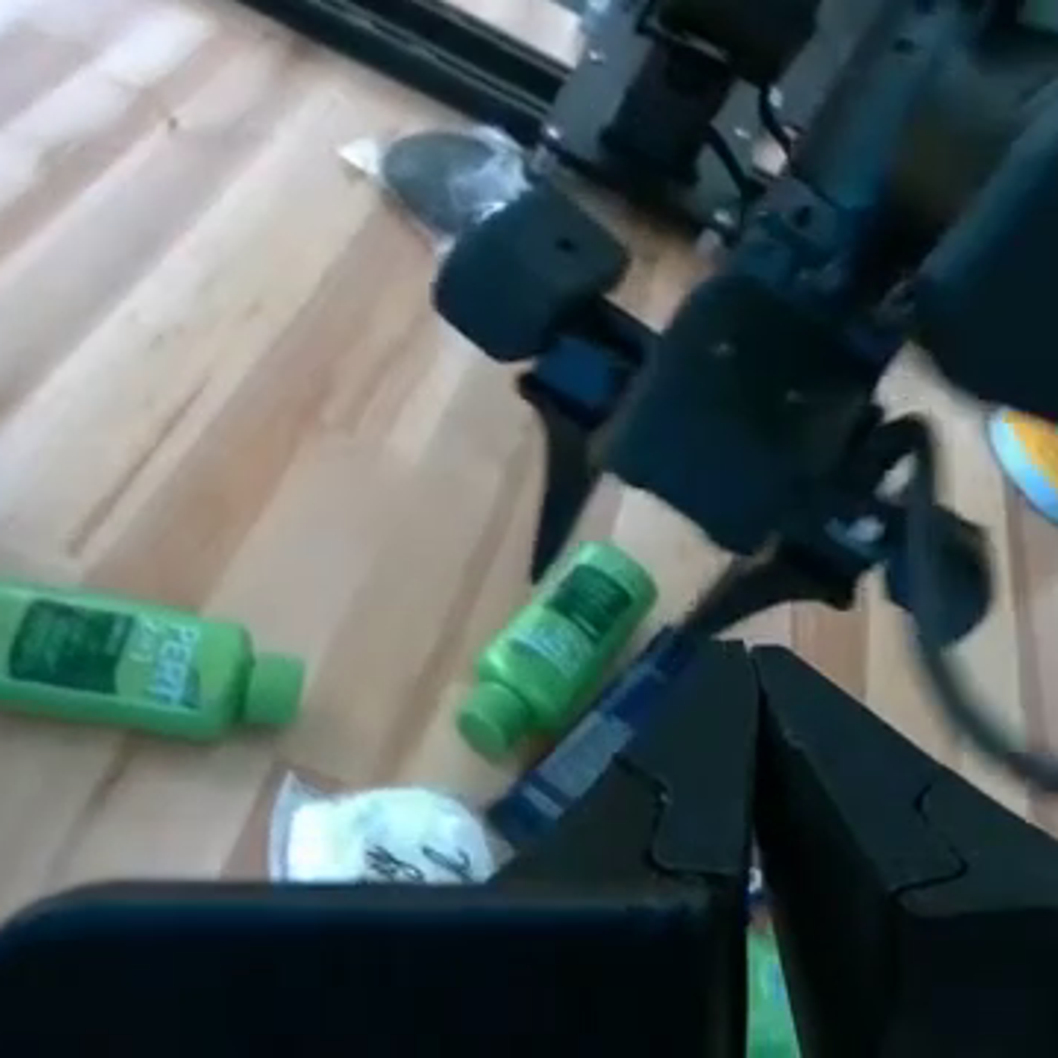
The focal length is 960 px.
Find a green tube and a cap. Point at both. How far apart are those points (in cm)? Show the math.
Green tube: at (57, 650), depth ≈ 27.8 cm
Cap: at (274, 686), depth ≈ 30.1 cm
Difference across the image ≈ 5.7 cm
Depth difference = 30.1 - 27.8 = 2.3 cm
Distance = sqrt(difference across the image^2 + depth difference^2) = sqrt(5.7^2 + 2.3^2) = 6.1 cm
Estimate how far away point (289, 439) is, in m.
0.38
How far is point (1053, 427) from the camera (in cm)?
18.7
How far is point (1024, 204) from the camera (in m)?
0.16
